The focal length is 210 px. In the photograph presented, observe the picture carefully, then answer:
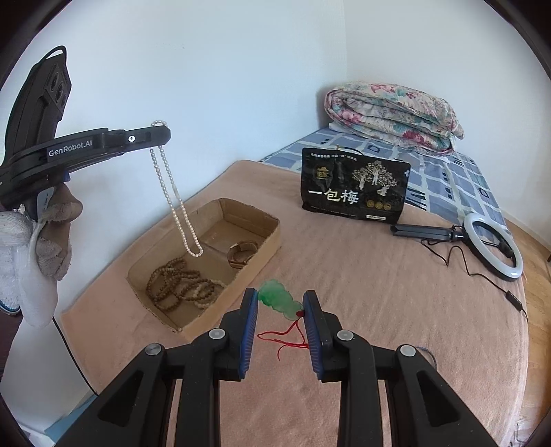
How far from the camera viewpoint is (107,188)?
357 mm

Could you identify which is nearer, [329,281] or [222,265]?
[329,281]

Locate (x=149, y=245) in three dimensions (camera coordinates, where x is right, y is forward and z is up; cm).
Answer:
(-29.9, 43.5, -1.7)

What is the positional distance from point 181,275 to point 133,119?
371 millimetres

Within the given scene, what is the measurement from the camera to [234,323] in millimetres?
82

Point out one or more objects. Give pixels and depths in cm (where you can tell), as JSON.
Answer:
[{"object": "red cord", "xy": [286, 339]}, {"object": "black bag", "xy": [355, 193], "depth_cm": 43.2}, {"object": "pearl necklace", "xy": [179, 206]}, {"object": "ring light", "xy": [492, 244]}, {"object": "big bed", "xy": [396, 292], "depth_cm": 31.7}, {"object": "green pendant", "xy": [277, 297], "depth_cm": 12.4}]

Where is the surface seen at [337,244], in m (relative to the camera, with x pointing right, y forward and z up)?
(0.120, 0.409, -0.013)

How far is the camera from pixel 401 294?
1.024ft

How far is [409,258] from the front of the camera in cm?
36.8

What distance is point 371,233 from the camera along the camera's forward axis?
428mm

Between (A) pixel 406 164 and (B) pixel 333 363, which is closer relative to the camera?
(B) pixel 333 363

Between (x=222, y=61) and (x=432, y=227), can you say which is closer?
(x=432, y=227)

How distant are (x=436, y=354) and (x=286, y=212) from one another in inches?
16.88

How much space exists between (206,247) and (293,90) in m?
0.791

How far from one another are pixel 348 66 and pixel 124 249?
5.415ft

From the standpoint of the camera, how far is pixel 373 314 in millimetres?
295

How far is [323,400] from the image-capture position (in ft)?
0.690

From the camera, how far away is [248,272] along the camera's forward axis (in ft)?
1.078
